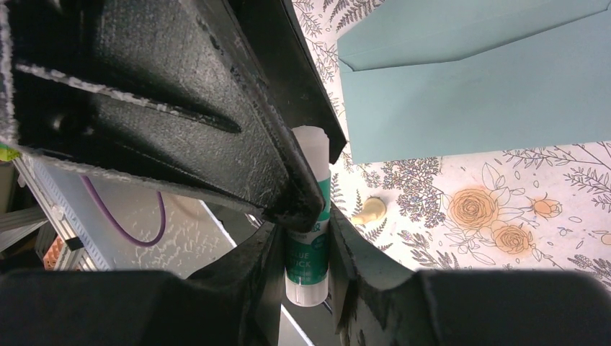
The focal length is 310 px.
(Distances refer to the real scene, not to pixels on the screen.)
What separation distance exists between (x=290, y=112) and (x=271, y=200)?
0.193ft

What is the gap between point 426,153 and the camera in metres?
0.30

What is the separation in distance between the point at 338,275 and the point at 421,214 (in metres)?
0.23

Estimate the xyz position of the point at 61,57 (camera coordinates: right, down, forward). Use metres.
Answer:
(-0.060, -0.029, 0.074)

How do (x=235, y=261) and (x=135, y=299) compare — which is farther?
(x=235, y=261)

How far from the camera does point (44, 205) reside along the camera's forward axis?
2.430 feet

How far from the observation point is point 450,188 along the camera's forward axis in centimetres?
29.4

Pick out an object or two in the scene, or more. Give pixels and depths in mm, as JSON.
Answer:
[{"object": "cream scrap", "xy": [369, 211], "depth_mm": 336}, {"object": "green-and-white glue stick", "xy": [305, 241], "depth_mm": 123}]

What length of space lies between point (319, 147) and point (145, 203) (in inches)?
20.10

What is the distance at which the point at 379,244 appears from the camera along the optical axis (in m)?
0.34

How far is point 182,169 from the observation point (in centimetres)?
9.0

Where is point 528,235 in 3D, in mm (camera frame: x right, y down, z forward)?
(193, 52, 271)

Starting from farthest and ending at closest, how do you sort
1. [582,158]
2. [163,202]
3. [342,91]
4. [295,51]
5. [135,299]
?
1. [163,202]
2. [342,91]
3. [582,158]
4. [295,51]
5. [135,299]

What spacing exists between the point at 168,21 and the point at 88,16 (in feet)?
0.07

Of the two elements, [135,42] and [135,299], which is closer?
[135,299]

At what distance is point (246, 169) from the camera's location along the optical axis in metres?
0.09

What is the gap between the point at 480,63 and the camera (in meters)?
0.26

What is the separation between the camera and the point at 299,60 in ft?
0.42
